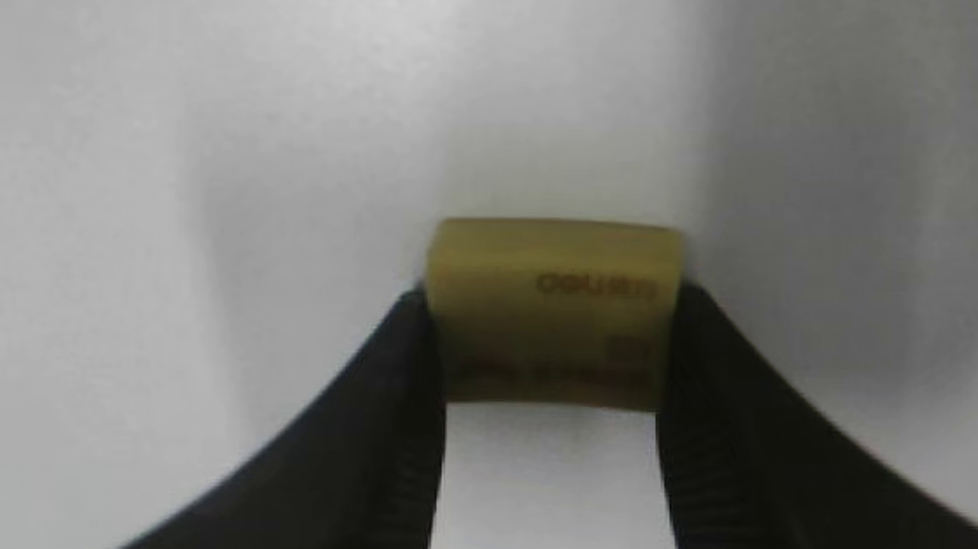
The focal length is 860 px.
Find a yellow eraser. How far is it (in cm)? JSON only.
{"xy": [552, 272], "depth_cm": 10.5}
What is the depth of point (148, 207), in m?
0.112
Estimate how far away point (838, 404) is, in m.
0.120
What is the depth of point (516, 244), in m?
0.107
